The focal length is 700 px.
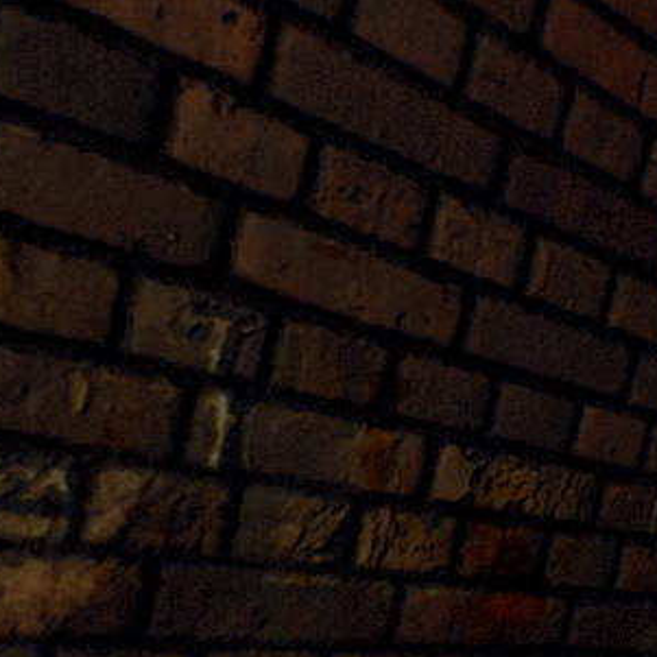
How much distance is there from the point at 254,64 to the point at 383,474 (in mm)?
454

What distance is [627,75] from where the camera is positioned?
97 centimetres

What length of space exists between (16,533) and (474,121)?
0.66m

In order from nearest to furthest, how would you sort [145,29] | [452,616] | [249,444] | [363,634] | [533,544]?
[145,29]
[249,444]
[363,634]
[452,616]
[533,544]

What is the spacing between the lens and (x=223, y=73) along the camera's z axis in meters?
0.71

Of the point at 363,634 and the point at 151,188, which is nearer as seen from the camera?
the point at 151,188

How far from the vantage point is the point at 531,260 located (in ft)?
2.97

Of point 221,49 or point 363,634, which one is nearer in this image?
point 221,49

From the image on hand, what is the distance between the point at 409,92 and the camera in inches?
31.9

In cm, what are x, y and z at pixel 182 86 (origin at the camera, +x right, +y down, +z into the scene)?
(-14, -22, 69)

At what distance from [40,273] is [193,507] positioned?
0.87 feet

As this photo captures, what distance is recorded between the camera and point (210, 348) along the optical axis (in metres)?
0.71

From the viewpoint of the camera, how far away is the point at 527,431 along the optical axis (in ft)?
3.01

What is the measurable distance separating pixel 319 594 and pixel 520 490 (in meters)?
0.32

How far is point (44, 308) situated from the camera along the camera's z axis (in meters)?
0.64

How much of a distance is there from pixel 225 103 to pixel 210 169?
63mm

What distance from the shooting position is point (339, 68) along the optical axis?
77 cm

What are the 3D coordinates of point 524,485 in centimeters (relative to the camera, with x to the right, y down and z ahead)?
(26, 22, 92)

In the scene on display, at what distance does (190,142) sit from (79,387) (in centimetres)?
25

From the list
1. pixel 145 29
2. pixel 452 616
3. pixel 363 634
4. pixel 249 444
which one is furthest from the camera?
pixel 452 616

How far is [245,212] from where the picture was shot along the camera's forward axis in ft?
2.38

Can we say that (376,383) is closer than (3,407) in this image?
No

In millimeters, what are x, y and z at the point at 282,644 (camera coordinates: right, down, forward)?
(-53, 362, 751)
